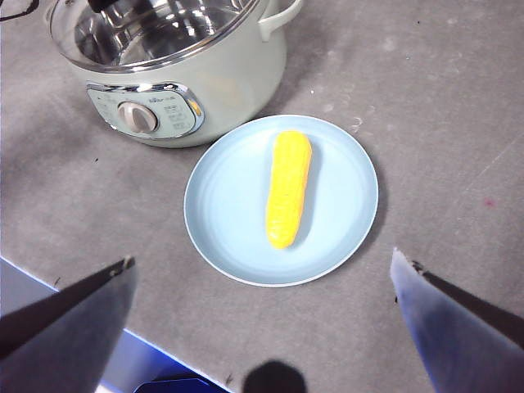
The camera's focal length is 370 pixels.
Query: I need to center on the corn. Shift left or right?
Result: Right for the corn.
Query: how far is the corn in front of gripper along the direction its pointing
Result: Close to 22 cm.
